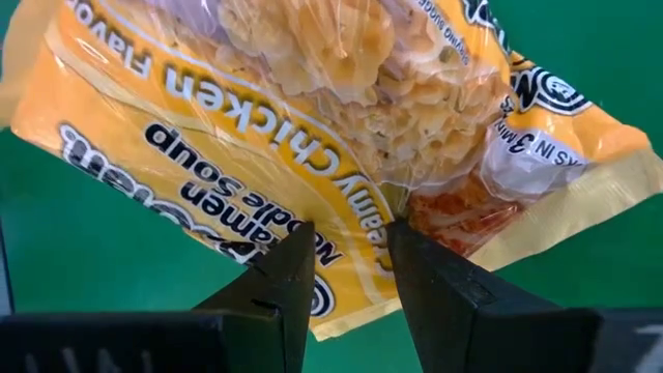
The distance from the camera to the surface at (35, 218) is 23.9 cm.
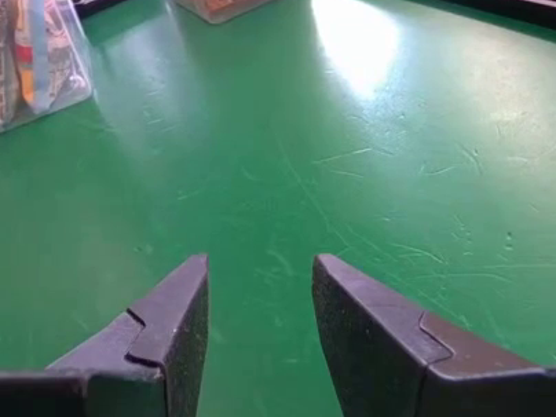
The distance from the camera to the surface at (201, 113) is 34.5 cm.
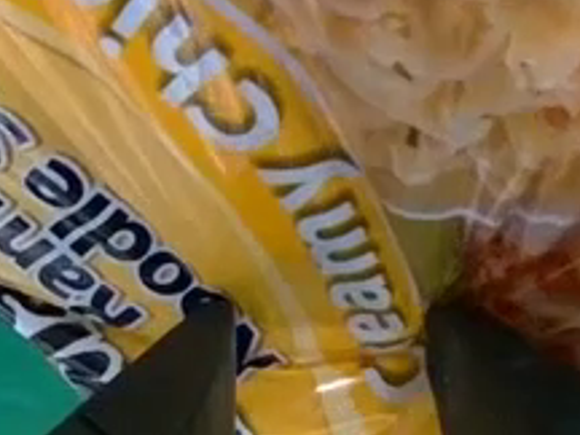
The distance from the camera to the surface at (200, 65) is 8.2 cm.
